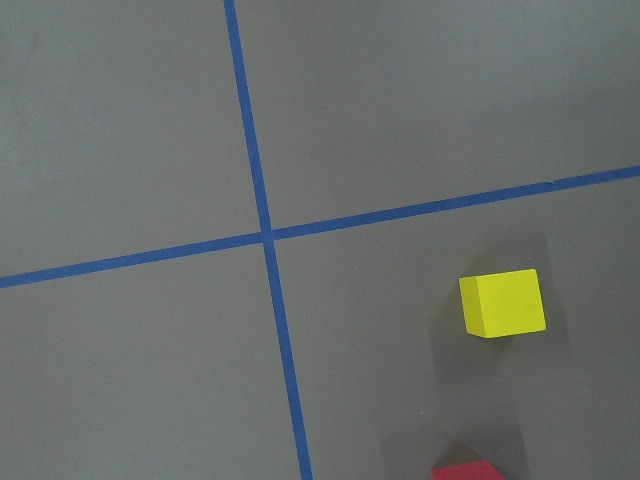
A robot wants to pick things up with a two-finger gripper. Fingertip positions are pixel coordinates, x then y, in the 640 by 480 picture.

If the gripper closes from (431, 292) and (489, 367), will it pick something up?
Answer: No

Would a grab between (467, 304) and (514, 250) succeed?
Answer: No

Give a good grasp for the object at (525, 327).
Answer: [[488, 266], [505, 338]]

